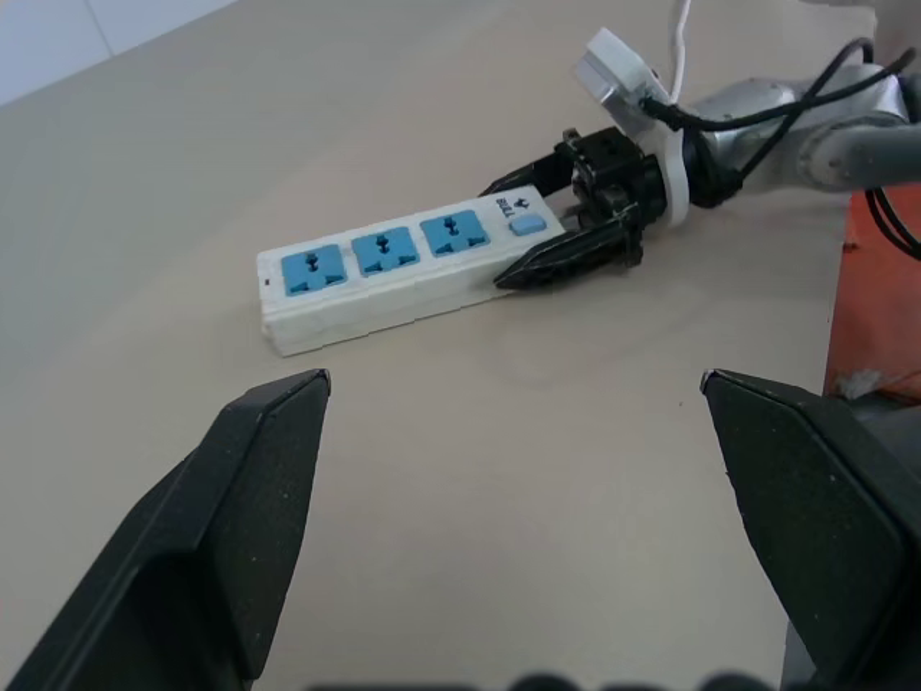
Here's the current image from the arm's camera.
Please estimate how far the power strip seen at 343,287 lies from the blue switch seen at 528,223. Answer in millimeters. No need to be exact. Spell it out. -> One hundred nine millimetres
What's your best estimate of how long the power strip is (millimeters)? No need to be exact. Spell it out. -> One hundred sixty-eight millimetres
